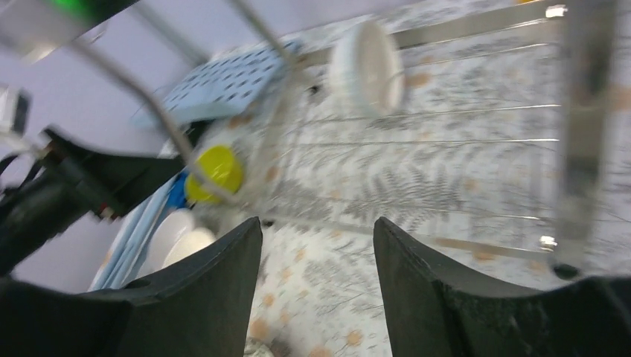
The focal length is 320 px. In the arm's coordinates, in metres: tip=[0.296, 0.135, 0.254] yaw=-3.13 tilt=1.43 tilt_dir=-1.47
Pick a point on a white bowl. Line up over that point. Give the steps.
White bowl: pixel (198, 238)
Where the gripper would land: (443, 304)
Offset right in the picture: about -0.303 m
Offset up in the picture: about 0.104 m
Picture right, in the arm's axes = (cos(yaw), sin(yaw)) = (cos(-3.13), sin(-3.13)) = (-1.000, -0.012)
Picture up, in the arm's axes = (-sin(yaw), cos(yaw)) = (0.012, -1.000)
Move = offset right * picture right + offset up * picture up = -0.303 * (-1.000, -0.012) + 0.104 * (0.012, -1.000) = (0.304, -0.100) m
Target = tip + move = (0.296, 0.135) + (0.304, -0.100) = (0.600, 0.035) m
Length of the move = sqrt(0.304^2 + (-0.100)^2) = 0.320 m
Lined up to begin with (within 0.02 m)? 0.320 >= 0.02, so no
